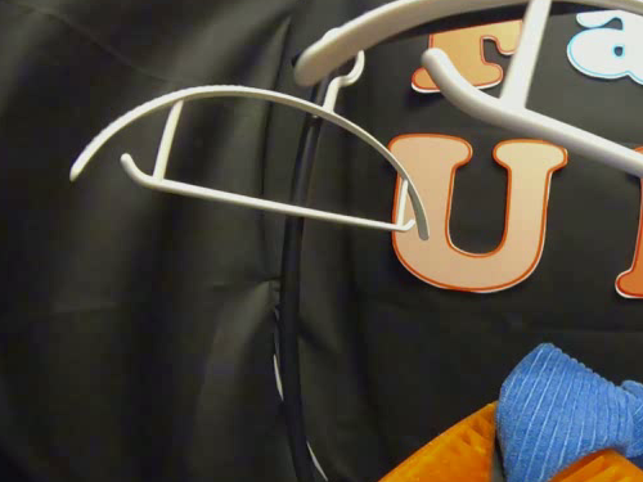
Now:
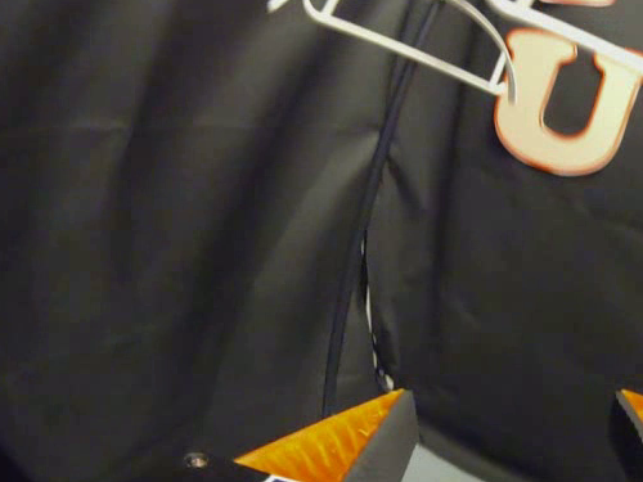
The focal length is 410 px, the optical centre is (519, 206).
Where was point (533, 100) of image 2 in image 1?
[437, 218]
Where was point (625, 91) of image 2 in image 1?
[537, 187]
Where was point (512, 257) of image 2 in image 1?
[455, 388]
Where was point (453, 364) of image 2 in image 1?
out of view
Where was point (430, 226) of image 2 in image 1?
[351, 371]
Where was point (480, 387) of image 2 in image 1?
out of view
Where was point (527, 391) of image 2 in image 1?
out of view
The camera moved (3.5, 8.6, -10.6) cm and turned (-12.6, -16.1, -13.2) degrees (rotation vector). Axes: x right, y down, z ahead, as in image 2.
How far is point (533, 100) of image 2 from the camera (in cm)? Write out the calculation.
In image 1: (437, 218)
Lens distortion: too large to triangulate
Depth ≈ 83.0 cm
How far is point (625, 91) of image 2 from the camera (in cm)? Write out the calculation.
In image 1: (537, 187)
Lens distortion: too large to triangulate
Depth ≈ 77.3 cm
